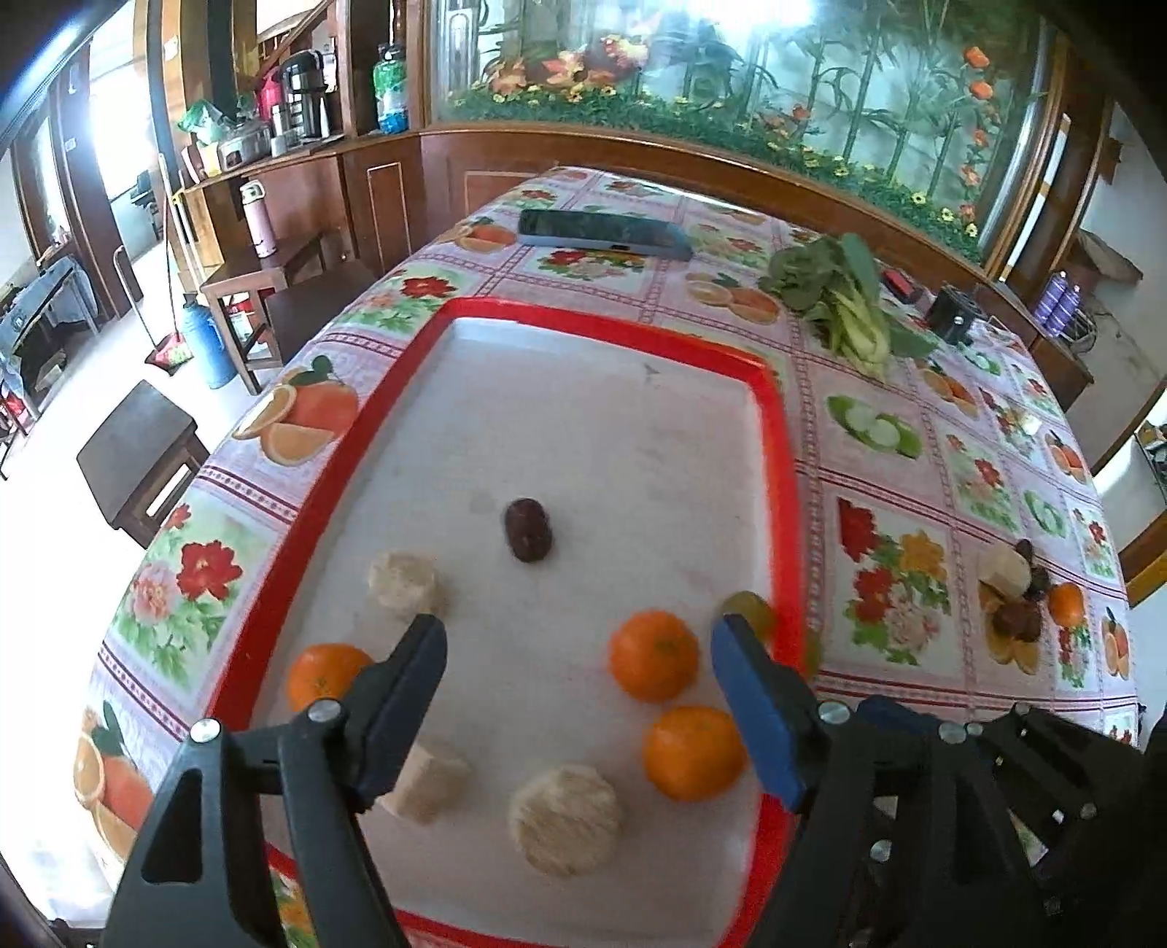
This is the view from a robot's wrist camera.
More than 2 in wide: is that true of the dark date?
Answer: no
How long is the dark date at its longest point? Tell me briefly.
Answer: Physically, the dark date is about 1.1 in in length.
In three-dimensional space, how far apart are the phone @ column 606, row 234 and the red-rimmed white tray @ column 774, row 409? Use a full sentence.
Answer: The phone and the red-rimmed white tray sit about 10.1 in from each other.
